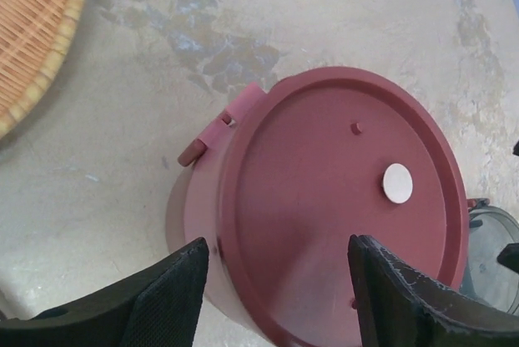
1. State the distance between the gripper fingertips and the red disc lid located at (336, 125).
roughly 2.6in
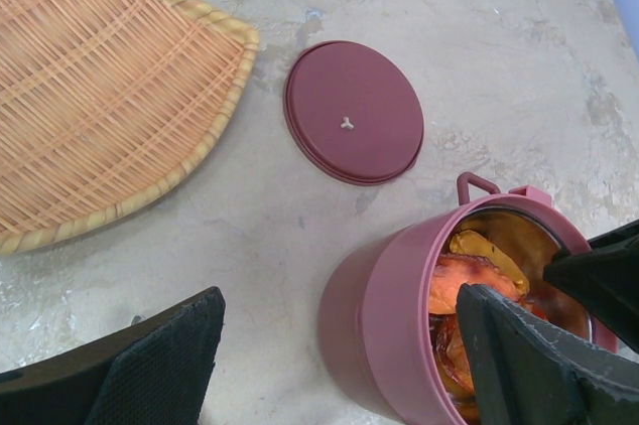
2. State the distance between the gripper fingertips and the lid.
roughly 10.9in
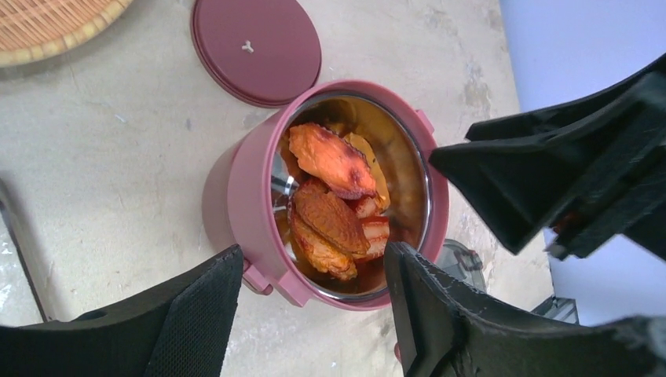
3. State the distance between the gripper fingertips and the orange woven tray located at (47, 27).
roughly 10.5in
